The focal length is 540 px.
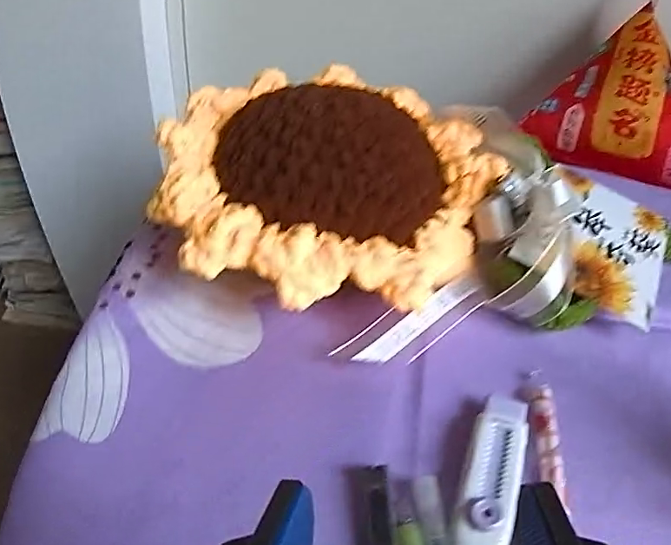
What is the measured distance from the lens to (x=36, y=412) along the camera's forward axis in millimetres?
831

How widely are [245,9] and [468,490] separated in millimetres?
547

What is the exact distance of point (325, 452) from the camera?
8.80 inches

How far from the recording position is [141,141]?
1.997 ft

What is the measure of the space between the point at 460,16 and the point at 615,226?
1.097 feet

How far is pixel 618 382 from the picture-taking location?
0.250 m

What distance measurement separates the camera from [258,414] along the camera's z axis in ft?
0.781

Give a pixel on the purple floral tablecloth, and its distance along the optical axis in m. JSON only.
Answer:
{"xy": [215, 418], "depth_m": 0.236}

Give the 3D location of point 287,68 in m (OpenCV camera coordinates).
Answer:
(-0.062, -0.239, 0.594)

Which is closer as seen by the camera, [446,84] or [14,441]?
[446,84]

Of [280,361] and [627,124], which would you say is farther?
[627,124]

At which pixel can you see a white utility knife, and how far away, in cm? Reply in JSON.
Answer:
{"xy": [493, 479], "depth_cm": 20.0}

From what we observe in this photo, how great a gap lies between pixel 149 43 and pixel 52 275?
0.537m

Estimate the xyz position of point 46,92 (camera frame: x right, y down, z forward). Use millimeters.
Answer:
(-362, -233, 565)

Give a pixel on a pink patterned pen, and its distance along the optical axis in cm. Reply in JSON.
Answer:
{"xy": [547, 436], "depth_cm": 22.0}

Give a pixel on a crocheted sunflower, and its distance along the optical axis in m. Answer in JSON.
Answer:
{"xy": [319, 184], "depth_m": 0.262}

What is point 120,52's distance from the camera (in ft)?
1.736

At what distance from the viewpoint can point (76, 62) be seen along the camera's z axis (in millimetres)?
538

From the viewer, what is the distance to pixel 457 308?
26.1 centimetres

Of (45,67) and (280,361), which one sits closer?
(280,361)
